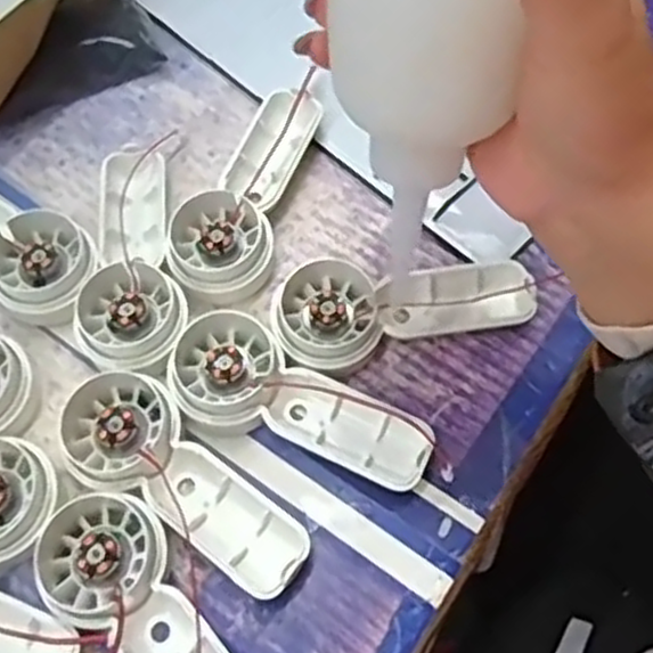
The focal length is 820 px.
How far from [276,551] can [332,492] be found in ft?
0.107

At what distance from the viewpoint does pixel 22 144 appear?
1.325 feet

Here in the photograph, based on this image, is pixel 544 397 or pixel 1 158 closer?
pixel 544 397

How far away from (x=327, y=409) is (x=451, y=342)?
63 mm

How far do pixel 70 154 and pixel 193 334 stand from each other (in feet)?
0.413

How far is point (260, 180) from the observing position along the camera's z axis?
389 millimetres

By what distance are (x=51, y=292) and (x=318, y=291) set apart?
0.117 m

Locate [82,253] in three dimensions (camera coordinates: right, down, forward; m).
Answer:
(-0.109, -0.033, 0.361)

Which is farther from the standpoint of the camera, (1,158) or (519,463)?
(1,158)

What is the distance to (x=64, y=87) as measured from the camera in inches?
16.27

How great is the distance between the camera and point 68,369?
35.9 centimetres

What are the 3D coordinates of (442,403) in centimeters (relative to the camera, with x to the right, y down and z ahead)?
(4.9, 3.2, 34.9)

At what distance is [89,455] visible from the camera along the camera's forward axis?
33.0 centimetres

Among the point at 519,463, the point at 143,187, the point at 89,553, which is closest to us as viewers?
the point at 89,553

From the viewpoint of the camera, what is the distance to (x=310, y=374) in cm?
34.3

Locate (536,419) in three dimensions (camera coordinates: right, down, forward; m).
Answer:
(0.087, 0.038, 0.346)

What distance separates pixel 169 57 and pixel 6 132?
0.093m

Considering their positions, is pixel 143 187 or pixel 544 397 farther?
pixel 143 187

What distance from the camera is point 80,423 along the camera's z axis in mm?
340

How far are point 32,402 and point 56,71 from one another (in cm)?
17.4

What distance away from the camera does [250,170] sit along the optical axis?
38.5 centimetres

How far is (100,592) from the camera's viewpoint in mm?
311

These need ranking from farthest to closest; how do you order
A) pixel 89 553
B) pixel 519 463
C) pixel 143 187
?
pixel 143 187, pixel 519 463, pixel 89 553
